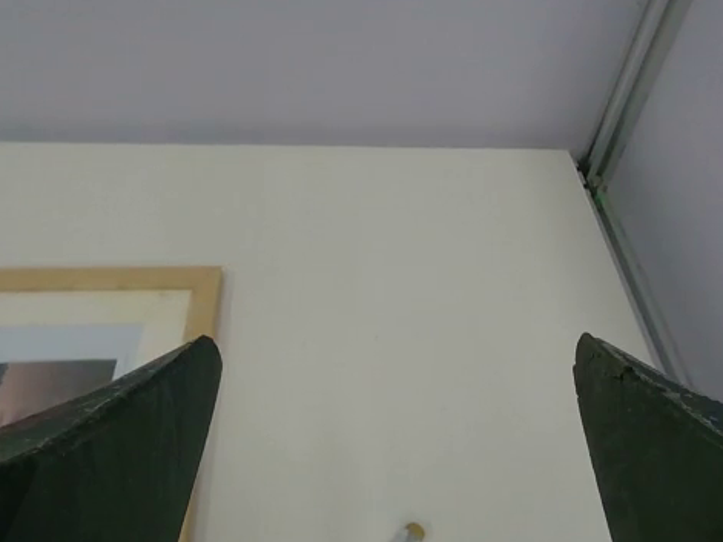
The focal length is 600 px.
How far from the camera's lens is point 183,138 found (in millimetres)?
659

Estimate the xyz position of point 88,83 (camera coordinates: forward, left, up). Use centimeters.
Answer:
(60.8, 26.7, 18.3)

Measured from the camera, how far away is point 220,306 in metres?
0.509

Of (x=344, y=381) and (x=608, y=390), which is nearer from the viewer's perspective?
(x=608, y=390)

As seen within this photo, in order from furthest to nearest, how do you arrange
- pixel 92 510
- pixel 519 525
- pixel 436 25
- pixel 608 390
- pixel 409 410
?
pixel 436 25 → pixel 409 410 → pixel 519 525 → pixel 608 390 → pixel 92 510

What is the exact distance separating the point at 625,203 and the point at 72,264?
54.9cm

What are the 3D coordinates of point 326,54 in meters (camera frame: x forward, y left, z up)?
(0.593, 0.034, 0.212)

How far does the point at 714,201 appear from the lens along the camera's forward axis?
49.1 centimetres

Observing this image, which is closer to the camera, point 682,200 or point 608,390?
point 608,390

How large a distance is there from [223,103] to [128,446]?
572 mm

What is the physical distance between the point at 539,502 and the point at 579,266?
0.234 m

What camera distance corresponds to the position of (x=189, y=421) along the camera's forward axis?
0.431 ft

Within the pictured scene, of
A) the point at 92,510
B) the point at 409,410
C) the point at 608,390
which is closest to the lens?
the point at 92,510

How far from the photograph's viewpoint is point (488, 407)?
17.79 inches

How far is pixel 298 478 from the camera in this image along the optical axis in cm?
41.4

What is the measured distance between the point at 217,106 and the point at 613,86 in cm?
42.0

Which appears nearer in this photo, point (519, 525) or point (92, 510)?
point (92, 510)

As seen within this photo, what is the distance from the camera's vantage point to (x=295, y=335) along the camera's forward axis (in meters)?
0.492

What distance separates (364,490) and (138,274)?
267 millimetres

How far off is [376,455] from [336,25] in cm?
39.3

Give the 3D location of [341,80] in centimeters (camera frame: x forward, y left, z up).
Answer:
(61.4, 2.0, 19.3)

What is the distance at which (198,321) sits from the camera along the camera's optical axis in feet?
1.617

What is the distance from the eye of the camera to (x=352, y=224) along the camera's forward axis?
57.6 cm
